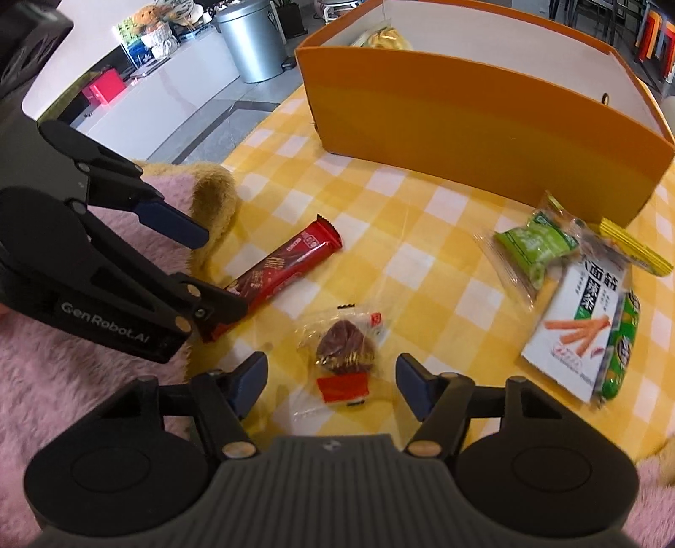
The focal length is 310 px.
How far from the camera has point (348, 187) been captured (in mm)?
259

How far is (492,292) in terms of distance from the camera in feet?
0.645

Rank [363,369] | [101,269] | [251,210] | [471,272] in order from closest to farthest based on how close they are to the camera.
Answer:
[101,269] → [363,369] → [471,272] → [251,210]

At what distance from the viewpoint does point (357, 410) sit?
0.181 m

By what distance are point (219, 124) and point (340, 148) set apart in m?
1.051

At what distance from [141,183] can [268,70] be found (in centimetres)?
134.8

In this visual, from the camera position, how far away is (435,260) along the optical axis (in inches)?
8.49

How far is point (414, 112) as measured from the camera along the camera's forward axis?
0.200 metres

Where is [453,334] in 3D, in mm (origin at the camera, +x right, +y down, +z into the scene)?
(77, 32, 191)

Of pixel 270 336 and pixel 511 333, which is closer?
pixel 511 333

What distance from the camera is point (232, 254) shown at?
253mm

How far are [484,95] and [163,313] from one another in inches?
8.39

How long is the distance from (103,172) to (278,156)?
0.646ft

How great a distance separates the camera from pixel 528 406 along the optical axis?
7.5cm

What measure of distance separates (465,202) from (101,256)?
241 millimetres

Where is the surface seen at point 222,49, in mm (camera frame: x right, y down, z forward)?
(-510, -1091, 1095)

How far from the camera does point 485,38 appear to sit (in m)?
0.253

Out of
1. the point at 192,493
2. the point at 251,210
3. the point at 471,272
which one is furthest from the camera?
the point at 251,210

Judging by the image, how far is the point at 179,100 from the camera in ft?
3.580

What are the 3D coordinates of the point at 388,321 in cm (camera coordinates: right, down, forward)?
(3.6, 2.4, 20.4)

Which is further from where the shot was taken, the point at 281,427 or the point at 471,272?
the point at 471,272

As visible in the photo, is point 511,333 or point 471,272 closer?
point 511,333
